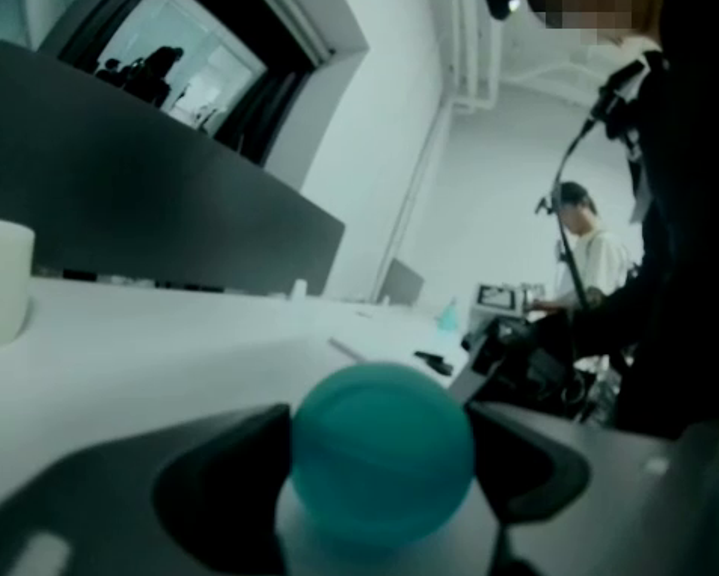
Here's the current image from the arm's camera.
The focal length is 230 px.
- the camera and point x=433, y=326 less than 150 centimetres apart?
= yes
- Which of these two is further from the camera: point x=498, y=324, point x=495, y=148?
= point x=495, y=148
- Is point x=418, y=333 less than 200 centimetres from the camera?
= yes
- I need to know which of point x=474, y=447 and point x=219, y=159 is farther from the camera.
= point x=219, y=159
